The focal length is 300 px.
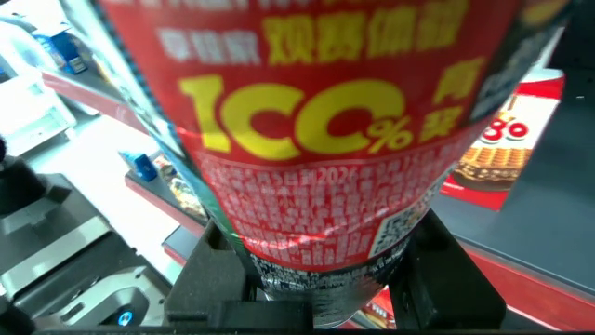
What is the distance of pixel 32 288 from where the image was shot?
16.46 inches

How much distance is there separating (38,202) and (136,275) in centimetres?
26.1

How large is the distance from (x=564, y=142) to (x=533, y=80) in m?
0.19

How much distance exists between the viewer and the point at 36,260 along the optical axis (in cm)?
44.7

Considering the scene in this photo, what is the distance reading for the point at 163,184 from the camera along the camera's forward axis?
3.203 feet

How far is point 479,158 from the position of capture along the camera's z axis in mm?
271

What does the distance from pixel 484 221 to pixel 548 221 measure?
0.185 ft

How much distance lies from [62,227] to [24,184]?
0.330 feet

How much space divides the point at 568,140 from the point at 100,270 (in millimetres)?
636

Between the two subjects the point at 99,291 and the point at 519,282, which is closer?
the point at 519,282

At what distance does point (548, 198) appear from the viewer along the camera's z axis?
301mm

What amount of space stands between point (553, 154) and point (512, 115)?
0.16 m

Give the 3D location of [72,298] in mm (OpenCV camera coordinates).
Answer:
(-297, 172, 412)

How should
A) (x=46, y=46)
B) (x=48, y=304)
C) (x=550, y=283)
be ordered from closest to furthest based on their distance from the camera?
1. (x=550, y=283)
2. (x=48, y=304)
3. (x=46, y=46)

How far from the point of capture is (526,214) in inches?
11.54

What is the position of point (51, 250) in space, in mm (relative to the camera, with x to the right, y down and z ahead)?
(-363, 120, 460)

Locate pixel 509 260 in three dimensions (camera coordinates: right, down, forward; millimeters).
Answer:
(192, 79, 267)

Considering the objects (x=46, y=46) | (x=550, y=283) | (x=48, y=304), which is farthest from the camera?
(x=46, y=46)

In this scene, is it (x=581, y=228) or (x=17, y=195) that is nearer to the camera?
(x=581, y=228)

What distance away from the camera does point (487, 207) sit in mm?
302

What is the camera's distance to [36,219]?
50.7cm

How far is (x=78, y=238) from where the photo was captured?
18.80 inches

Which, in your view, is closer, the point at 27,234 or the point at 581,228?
the point at 581,228
